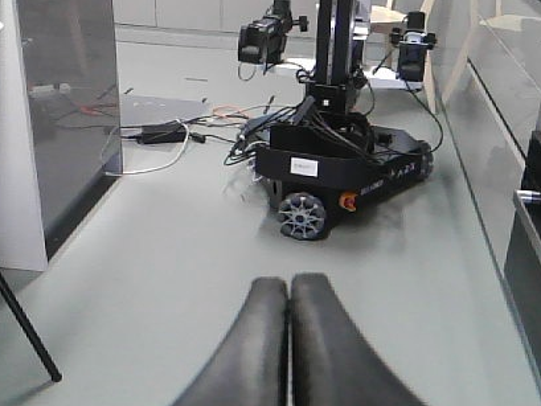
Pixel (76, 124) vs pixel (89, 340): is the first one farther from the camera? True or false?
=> True
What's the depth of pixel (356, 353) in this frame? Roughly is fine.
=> Roughly 0.1 m
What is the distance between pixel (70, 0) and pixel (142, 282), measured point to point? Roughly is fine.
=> Roughly 0.8 m
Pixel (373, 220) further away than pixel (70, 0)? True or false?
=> True
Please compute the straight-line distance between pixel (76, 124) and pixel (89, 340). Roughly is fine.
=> Roughly 0.7 m
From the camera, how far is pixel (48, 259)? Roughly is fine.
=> Roughly 1.8 m
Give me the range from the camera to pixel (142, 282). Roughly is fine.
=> Roughly 1.8 m
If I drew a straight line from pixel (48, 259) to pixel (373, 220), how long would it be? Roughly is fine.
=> Roughly 1.0 m
